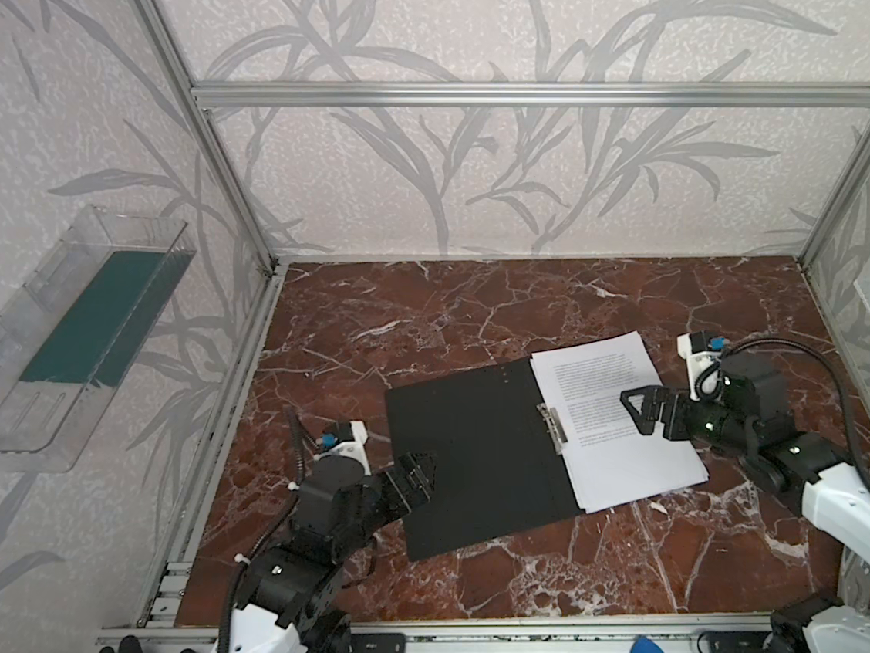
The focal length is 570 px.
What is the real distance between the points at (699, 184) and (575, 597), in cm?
79.3
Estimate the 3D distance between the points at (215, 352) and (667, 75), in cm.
96.7
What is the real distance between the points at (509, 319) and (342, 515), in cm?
58.3
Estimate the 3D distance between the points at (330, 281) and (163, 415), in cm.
40.5
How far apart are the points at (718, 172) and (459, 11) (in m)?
0.577
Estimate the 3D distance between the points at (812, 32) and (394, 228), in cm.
84.1
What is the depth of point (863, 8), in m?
0.879
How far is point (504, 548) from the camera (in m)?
0.855
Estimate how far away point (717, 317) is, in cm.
115.0
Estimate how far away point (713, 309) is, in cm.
116.1
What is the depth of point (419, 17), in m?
0.886
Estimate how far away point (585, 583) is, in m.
0.824
